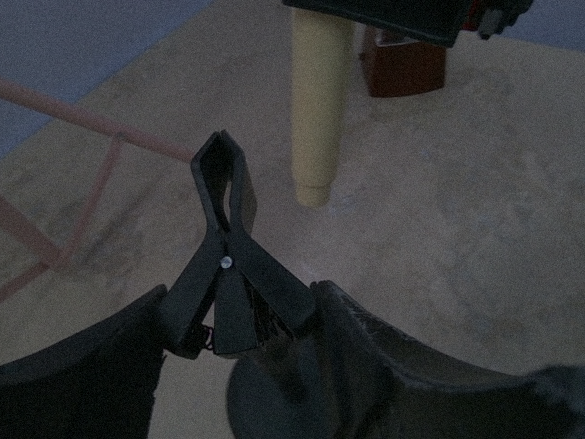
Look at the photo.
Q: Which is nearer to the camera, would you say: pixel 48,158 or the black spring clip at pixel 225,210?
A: the black spring clip at pixel 225,210
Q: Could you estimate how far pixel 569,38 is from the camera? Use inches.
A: 20.8 in
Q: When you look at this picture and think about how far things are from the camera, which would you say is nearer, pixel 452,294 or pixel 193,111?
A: pixel 452,294
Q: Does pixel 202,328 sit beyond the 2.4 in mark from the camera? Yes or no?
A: yes
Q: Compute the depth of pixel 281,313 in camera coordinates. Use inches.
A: 4.5 in
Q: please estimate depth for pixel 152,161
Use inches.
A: 19.1 in
